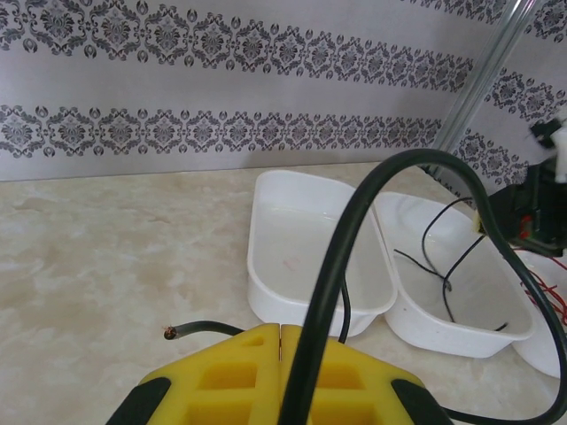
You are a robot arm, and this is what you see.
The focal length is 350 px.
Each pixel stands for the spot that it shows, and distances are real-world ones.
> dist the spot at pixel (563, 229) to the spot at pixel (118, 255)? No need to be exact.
Approx. 442mm
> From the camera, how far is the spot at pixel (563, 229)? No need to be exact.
Approx. 289mm
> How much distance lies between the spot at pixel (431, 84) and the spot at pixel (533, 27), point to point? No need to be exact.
Approx. 196mm
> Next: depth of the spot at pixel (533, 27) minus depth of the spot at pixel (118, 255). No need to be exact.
Approx. 243mm
